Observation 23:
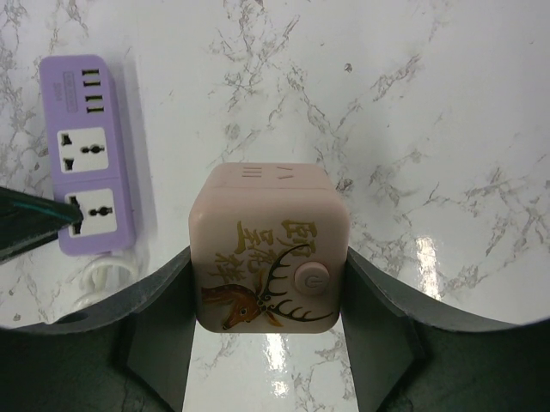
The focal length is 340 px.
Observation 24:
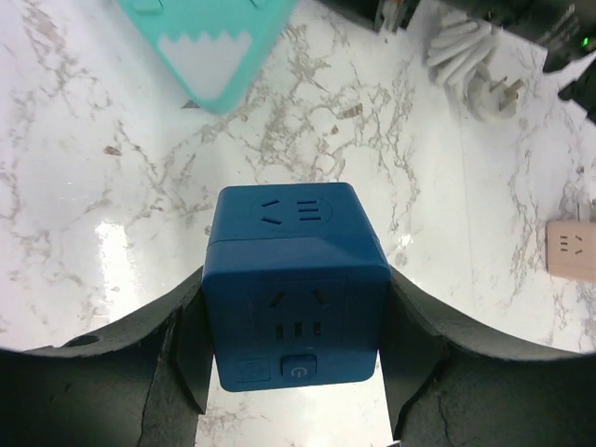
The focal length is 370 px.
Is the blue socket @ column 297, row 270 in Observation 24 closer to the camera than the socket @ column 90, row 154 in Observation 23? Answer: yes
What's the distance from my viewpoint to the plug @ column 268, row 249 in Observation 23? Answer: 11.6 centimeters
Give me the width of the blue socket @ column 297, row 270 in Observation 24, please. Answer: 5.8 centimeters
